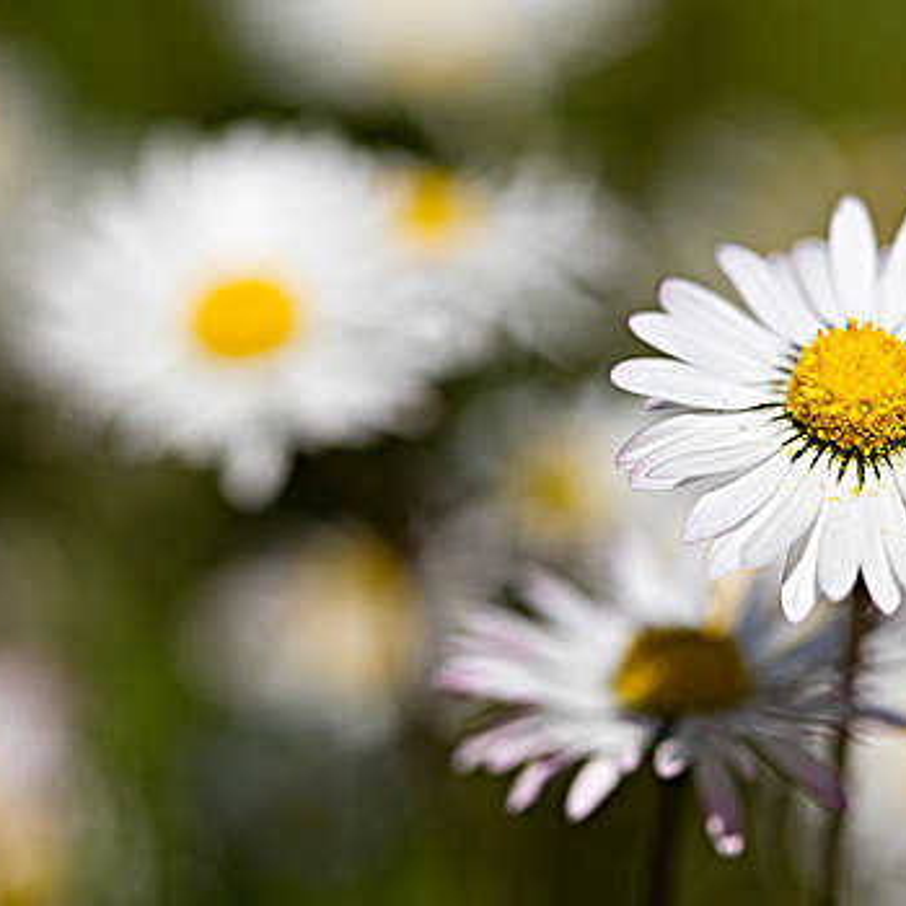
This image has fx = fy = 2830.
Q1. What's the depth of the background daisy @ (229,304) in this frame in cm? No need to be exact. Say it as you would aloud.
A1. Nineteen centimetres.

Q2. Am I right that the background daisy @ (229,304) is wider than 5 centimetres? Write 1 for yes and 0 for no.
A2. 0

